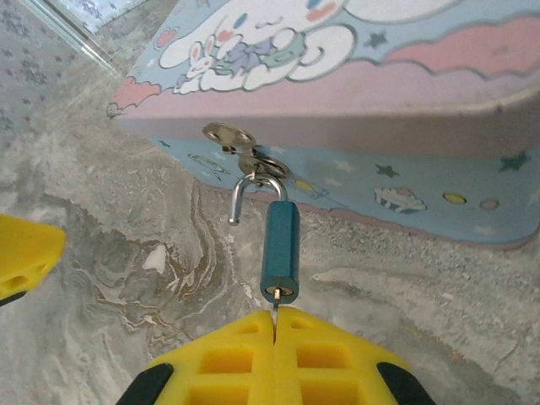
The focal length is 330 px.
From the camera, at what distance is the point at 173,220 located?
21.4cm

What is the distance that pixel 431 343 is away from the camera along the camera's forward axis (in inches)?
4.21

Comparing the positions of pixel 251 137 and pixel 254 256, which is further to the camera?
pixel 254 256

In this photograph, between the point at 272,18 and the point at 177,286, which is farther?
the point at 177,286

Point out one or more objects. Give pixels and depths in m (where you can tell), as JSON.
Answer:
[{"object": "tin", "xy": [354, 110], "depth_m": 0.074}, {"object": "key", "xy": [271, 298]}, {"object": "shackle", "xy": [239, 198]}, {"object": "padlock", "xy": [279, 245], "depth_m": 0.097}, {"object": "clasp", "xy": [253, 160], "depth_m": 0.121}]

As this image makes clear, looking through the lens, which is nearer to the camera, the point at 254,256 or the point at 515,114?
the point at 515,114

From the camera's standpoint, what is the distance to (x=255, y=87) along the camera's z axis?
0.322 ft

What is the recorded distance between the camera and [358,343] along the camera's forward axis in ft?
0.233

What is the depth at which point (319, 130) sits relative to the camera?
86mm

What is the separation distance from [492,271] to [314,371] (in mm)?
81

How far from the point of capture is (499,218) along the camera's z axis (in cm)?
9.3

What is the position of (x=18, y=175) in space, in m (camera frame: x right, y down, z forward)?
(-0.349, -0.036, 0.451)

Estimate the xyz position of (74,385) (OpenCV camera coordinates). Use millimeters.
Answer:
(-114, 106, 189)

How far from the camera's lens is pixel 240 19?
0.407ft

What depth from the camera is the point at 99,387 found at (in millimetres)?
178

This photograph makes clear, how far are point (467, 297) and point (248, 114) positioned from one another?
0.092m

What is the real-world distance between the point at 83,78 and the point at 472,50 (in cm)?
59.2

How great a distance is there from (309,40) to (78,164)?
1.111 ft
